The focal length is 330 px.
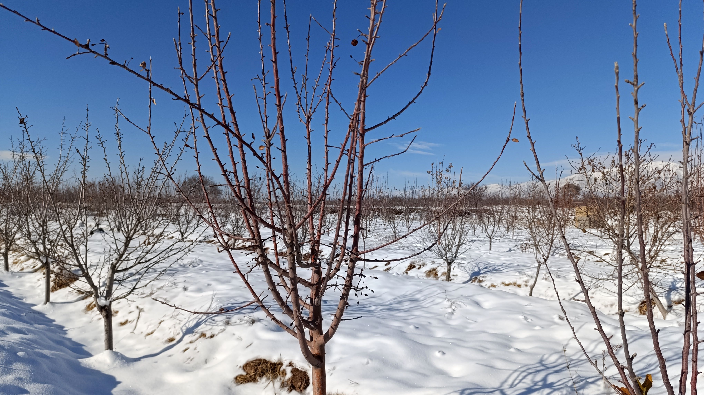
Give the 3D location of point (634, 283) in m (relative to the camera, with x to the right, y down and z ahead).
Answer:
(4.04, 1.22, 4.66)

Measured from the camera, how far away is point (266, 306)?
16.3 ft

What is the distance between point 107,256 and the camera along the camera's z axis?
895 cm

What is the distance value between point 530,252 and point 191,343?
383 inches

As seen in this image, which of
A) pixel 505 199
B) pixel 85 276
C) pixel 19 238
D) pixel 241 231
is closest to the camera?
pixel 85 276

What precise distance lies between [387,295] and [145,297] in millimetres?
4189

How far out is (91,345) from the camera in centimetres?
464

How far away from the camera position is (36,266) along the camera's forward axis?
27.7 ft

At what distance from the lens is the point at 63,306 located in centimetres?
609

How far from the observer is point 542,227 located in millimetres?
9320

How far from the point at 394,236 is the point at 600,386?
1033 cm

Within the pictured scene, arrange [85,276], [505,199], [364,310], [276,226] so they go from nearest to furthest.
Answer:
[276,226], [85,276], [364,310], [505,199]

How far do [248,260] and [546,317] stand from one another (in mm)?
7346

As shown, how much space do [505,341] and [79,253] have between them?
5066 mm

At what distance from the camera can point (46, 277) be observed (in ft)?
19.7

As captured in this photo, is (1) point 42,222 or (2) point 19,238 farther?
(2) point 19,238

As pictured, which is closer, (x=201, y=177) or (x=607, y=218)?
(x=201, y=177)

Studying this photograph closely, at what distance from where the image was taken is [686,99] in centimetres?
88

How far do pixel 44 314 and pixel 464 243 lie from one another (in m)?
8.59

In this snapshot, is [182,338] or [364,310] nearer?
[182,338]

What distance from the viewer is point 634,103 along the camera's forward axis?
2.73 ft

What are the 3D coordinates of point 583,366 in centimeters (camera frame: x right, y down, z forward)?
(215, 157, 303)

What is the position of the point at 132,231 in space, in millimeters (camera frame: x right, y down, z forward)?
(-2601, 409, 3877)
